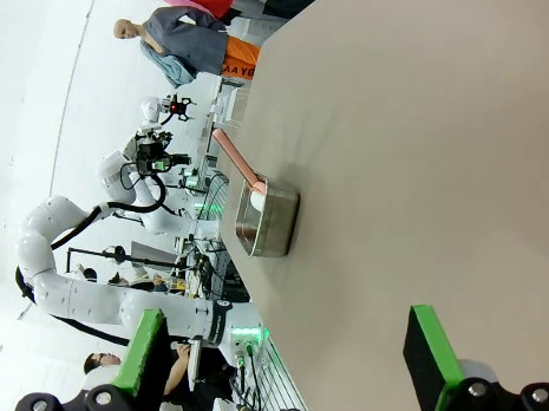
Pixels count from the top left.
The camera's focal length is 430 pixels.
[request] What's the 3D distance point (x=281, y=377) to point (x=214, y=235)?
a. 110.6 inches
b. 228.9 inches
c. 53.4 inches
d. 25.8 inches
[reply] c
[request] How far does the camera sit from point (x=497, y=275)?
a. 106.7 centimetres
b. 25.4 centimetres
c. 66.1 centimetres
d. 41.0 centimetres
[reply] b
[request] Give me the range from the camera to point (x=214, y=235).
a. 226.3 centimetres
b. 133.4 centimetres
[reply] a
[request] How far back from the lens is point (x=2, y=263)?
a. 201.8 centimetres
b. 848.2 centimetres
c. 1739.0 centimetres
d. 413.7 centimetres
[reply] d
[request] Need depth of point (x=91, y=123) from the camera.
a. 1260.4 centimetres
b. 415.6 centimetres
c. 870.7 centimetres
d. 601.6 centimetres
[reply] b
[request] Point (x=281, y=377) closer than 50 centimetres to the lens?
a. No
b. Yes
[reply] a
